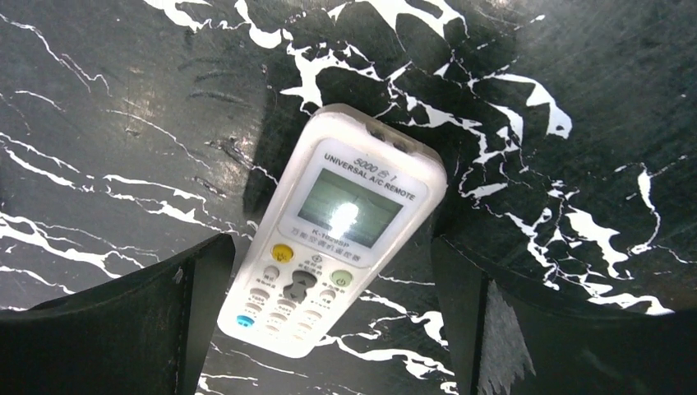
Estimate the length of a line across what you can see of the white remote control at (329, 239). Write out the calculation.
Actual size ≈ 4.8 cm
Edge pixels: (267, 210), (384, 266)
Size in the image = √((384 - 267)² + (266 - 210)²) = 130 px
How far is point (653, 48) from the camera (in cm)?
10.1
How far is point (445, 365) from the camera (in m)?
0.214
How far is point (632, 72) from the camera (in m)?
0.106
